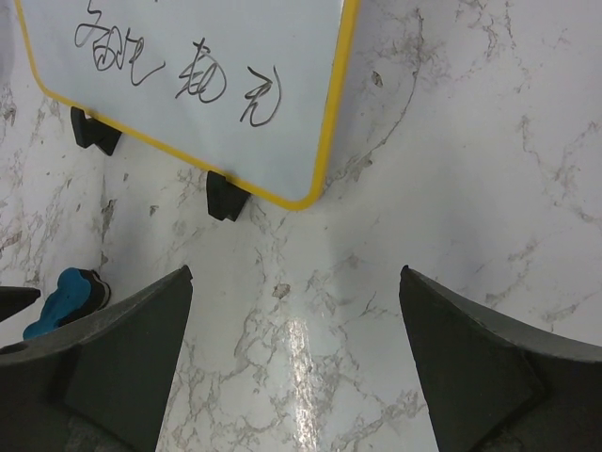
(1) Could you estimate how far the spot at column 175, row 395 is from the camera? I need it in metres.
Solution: 0.251 m
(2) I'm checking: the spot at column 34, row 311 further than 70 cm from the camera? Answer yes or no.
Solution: no
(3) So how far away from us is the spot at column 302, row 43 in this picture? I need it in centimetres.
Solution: 17.6 cm
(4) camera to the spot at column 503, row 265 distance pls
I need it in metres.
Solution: 0.195 m
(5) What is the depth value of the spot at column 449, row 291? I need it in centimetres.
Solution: 11.5 cm
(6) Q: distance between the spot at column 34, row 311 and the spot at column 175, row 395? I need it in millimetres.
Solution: 165 mm
